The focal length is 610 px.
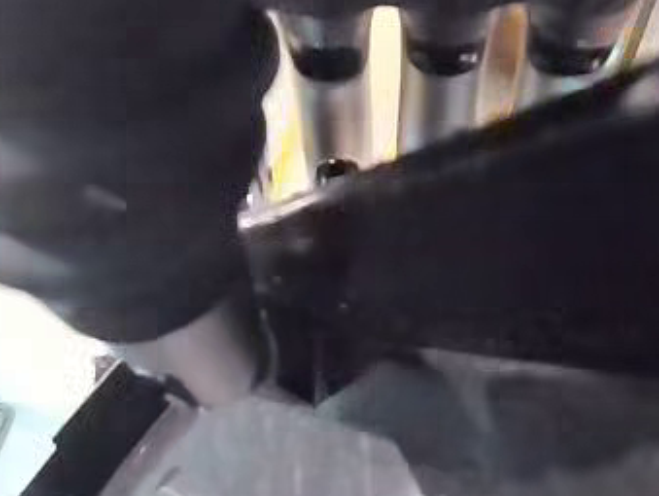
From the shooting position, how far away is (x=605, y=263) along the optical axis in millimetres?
80

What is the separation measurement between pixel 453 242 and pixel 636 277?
25 mm

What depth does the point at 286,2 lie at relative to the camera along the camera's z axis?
7.3 cm

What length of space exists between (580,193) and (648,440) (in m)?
0.045

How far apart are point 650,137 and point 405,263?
1.74 inches

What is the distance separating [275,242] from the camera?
0.116 meters

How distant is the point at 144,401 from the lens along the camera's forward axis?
0.200 m

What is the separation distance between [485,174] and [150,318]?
4.7 cm

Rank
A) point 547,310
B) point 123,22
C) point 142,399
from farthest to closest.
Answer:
point 142,399
point 547,310
point 123,22

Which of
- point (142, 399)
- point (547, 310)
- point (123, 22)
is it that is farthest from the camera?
point (142, 399)

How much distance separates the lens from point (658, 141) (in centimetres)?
6.4

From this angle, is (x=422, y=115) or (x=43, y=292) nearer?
(x=43, y=292)

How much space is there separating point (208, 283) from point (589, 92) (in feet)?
0.166

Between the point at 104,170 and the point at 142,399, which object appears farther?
the point at 142,399

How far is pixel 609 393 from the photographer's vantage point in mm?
99

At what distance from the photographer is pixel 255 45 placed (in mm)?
62

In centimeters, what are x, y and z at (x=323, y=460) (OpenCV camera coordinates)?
(-0.1, 4.6, 12.7)

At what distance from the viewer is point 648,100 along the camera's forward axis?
6.2 cm

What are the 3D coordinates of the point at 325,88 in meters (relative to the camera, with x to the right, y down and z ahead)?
(-0.001, -0.033, 0.131)

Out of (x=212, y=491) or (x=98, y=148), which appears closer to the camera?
(x=98, y=148)

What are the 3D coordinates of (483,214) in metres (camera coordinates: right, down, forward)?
(0.021, -0.004, 0.084)

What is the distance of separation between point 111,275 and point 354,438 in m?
0.074

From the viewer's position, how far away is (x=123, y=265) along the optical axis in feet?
0.224
